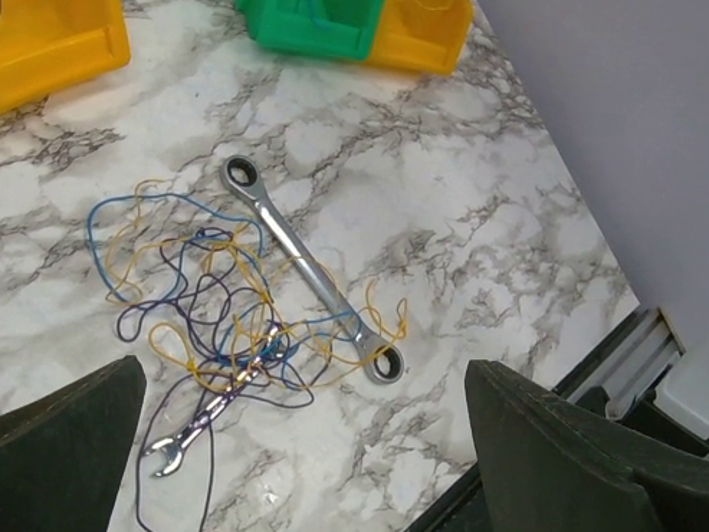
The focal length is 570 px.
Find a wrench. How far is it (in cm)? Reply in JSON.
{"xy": [239, 176], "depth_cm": 46.9}
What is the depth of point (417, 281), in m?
0.545
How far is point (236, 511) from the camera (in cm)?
38.9
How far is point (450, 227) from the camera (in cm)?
59.3
